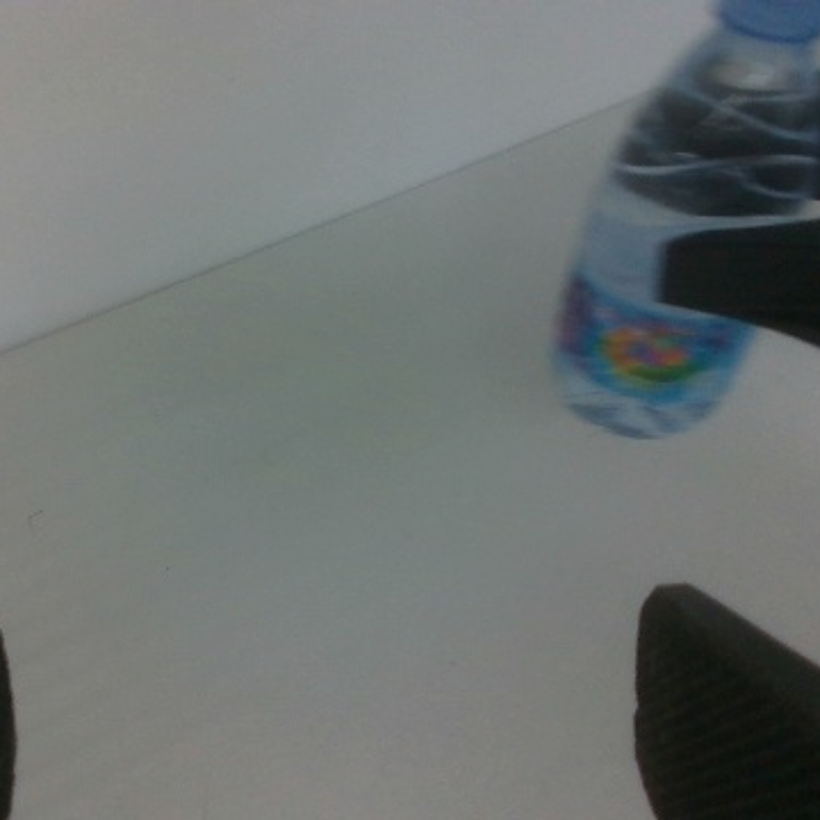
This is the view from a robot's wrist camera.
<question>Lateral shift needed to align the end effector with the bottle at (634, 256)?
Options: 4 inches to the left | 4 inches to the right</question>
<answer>4 inches to the right</answer>
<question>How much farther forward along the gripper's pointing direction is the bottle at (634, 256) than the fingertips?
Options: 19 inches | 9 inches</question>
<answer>9 inches</answer>
